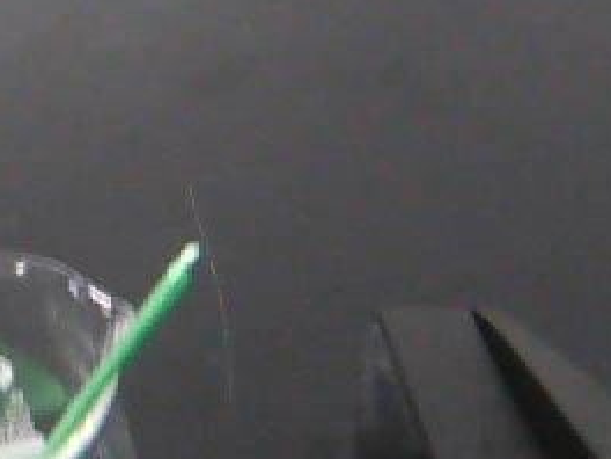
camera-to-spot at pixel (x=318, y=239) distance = 28 cm.
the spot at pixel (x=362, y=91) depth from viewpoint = 32 cm.
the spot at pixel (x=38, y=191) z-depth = 30 cm.
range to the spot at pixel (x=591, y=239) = 27 cm.
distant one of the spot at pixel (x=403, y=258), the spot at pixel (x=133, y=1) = The spot at pixel (x=133, y=1).
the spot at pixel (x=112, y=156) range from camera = 31 cm.
